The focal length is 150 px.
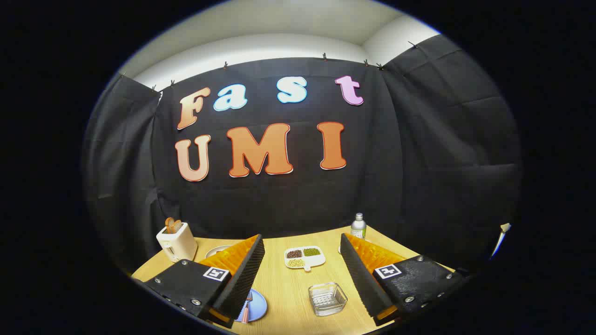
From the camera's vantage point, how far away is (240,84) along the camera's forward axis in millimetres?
729

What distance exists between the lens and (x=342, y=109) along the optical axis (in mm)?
813

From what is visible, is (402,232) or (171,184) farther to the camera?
(402,232)

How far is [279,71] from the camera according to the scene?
2.468 ft

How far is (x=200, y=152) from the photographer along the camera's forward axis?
2.405 feet

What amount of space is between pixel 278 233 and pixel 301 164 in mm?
466

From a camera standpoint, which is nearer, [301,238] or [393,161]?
[301,238]

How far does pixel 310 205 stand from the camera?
0.824 meters

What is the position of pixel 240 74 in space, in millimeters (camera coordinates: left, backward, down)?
(392, -723, -733)

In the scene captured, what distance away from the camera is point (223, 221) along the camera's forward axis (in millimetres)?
772

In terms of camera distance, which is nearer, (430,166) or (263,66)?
(430,166)

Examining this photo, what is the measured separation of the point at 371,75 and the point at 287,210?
1224 millimetres

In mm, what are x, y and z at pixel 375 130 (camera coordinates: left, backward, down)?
(-463, -839, -306)

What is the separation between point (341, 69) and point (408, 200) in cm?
111.7

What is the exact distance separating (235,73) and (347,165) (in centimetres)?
99.1

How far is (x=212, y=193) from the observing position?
757mm

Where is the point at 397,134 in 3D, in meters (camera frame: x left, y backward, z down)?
(-0.623, -0.823, -0.295)

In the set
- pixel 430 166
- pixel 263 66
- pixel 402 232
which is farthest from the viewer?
pixel 402 232

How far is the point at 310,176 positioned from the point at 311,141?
8.59 inches

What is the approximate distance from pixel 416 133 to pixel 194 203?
145.3 centimetres

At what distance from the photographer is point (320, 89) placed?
0.789m

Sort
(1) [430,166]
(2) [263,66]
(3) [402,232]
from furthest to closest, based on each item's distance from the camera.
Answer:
(3) [402,232] → (2) [263,66] → (1) [430,166]

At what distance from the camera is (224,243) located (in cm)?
65.1
